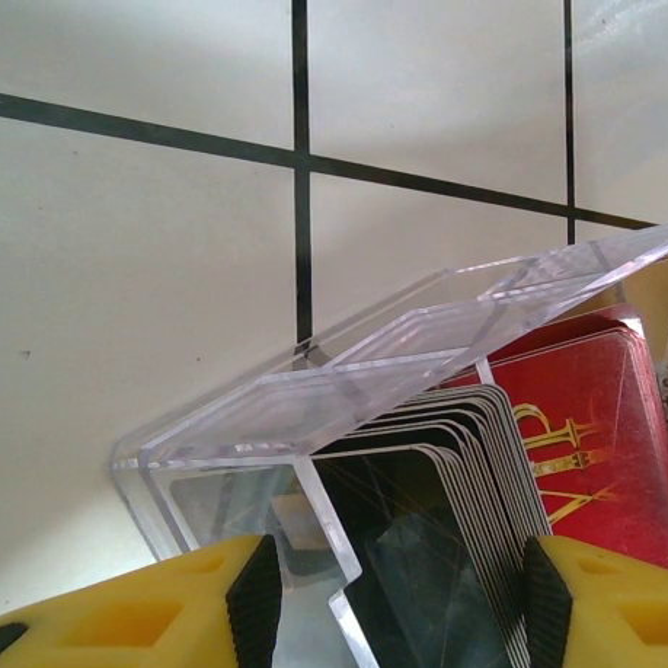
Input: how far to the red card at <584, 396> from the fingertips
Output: ~4.5 centimetres
